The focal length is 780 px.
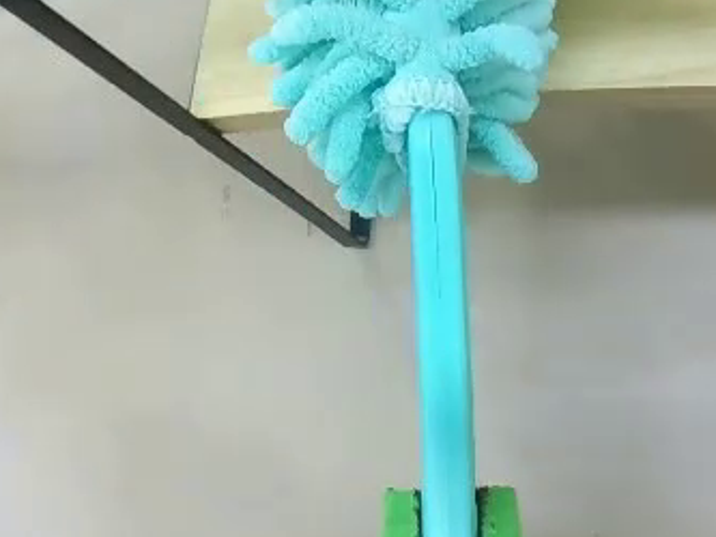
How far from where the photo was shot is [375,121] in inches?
5.94

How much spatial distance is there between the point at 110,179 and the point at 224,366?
152mm

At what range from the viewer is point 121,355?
45.1 cm

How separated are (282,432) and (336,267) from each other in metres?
0.09

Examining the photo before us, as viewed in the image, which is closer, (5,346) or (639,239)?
(639,239)

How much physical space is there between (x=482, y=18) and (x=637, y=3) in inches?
3.96

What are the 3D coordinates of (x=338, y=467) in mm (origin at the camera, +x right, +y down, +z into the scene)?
(-11, 102, 389)

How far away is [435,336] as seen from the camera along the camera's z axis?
0.14 meters

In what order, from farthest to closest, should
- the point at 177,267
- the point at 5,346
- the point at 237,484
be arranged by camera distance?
the point at 5,346 → the point at 177,267 → the point at 237,484

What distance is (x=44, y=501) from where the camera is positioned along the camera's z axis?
0.45 m

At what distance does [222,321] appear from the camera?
431 millimetres

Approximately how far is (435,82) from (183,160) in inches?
13.70

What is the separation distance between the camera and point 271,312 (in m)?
0.42

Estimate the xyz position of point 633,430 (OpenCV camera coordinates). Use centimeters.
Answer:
(12.8, 7.5, 34.2)

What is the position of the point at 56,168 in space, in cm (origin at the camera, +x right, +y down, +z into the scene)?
(-20.6, -6.9, 50.3)

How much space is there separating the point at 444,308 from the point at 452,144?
30 mm

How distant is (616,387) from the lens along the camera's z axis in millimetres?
349

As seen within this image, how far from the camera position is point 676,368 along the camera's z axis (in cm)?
34.1

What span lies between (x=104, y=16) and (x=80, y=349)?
0.784 ft

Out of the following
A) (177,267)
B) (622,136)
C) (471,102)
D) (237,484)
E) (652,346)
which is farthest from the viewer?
(177,267)

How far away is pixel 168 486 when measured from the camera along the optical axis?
1.381ft

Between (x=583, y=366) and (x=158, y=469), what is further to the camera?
(x=158, y=469)

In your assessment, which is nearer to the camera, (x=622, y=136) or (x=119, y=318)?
(x=622, y=136)
